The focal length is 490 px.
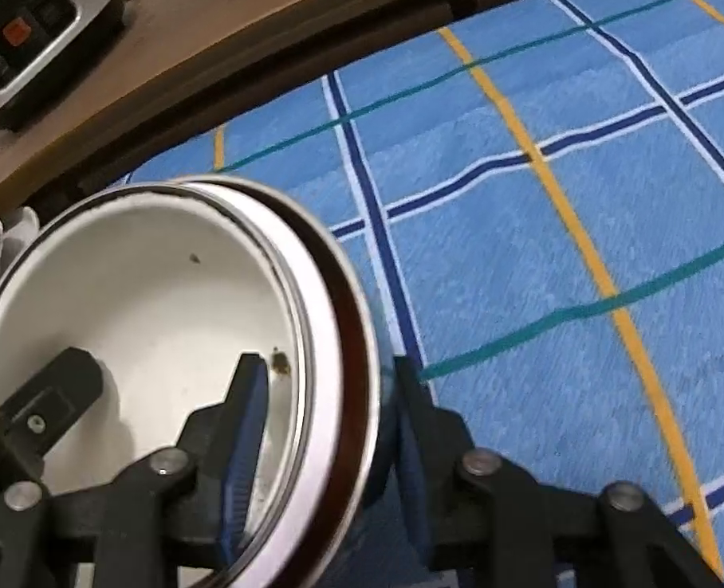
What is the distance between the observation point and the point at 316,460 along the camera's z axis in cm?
8.3

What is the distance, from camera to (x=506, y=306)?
176 millimetres

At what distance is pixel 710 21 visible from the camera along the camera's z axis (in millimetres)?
195

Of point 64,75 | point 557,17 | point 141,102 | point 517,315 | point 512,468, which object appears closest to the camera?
point 512,468

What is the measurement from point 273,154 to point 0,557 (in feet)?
0.808

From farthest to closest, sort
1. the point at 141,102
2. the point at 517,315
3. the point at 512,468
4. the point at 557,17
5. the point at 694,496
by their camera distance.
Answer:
the point at 141,102
the point at 557,17
the point at 517,315
the point at 694,496
the point at 512,468

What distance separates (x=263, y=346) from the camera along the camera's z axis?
5.31 inches

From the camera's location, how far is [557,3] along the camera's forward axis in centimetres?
24.8

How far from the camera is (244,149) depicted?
279 mm

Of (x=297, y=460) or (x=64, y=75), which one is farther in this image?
(x=64, y=75)

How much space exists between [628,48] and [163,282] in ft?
0.826

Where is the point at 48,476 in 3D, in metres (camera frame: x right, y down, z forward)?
(-0.096, 0.060, 0.122)

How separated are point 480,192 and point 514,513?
0.158m

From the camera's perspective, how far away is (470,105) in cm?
23.0

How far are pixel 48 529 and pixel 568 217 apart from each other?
0.194 meters

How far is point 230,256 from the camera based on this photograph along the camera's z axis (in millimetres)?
129

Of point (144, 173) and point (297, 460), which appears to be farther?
point (144, 173)

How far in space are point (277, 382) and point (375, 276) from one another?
3.50 inches

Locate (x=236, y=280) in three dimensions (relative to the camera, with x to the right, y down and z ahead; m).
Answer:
(-0.035, -0.003, 0.135)

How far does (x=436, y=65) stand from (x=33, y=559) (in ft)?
0.920

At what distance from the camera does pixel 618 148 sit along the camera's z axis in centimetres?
18.9

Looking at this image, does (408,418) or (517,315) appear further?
(517,315)

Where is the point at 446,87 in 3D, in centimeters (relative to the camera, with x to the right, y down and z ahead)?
(4.7, -11.0, 24.3)
